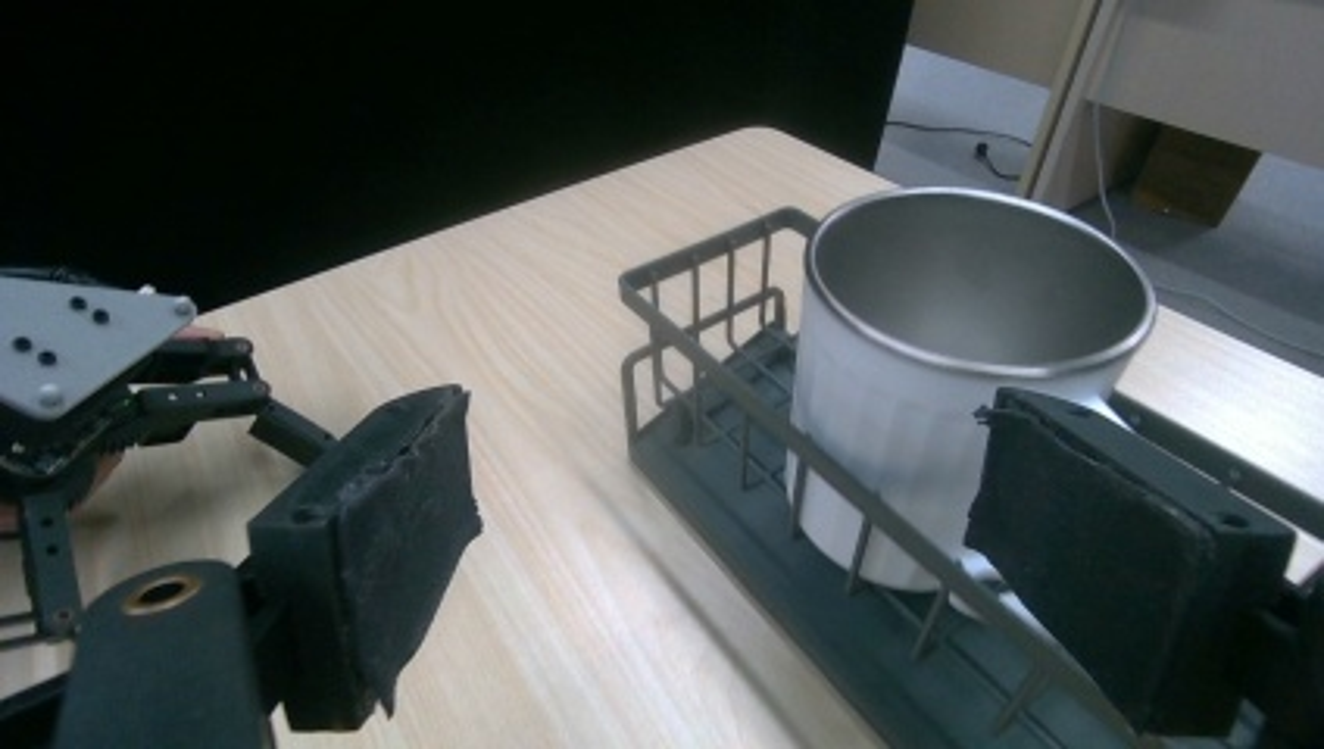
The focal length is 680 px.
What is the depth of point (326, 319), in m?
0.42
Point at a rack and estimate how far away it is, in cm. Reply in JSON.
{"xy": [957, 678], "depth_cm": 22.4}
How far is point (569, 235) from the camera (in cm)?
48.5
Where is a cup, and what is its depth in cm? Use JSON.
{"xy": [972, 294], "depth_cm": 22.1}
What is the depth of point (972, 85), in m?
2.41
